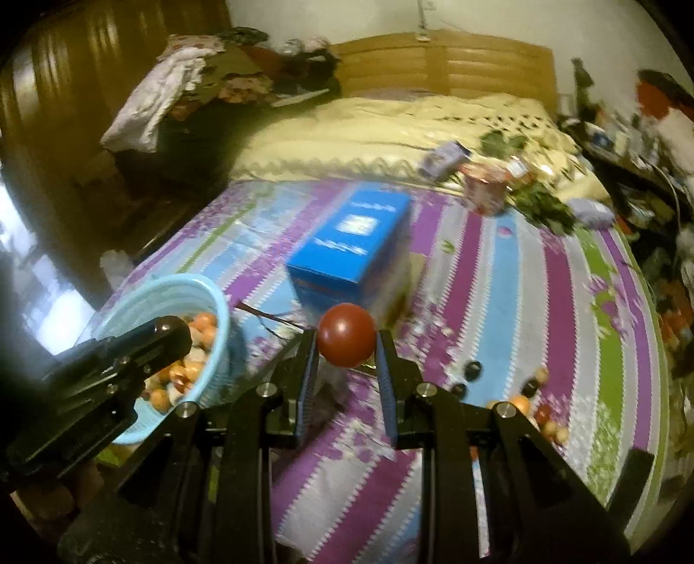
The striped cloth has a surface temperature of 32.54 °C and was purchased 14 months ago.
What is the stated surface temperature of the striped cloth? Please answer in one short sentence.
The surface temperature of the striped cloth is 32.54 °C.
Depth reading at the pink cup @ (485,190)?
About 52.8 centimetres from the camera.
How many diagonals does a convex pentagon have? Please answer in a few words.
Five diagonals
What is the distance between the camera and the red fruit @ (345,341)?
Estimated at 10.8 centimetres.
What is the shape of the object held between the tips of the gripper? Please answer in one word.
Round
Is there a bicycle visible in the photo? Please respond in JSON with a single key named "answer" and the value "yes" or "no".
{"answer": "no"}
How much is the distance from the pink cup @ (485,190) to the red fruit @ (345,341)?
Estimated: 57.9 centimetres.
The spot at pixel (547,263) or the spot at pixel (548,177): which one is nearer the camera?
The spot at pixel (547,263), it seems.
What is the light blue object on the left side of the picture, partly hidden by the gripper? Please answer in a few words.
A plastic basket
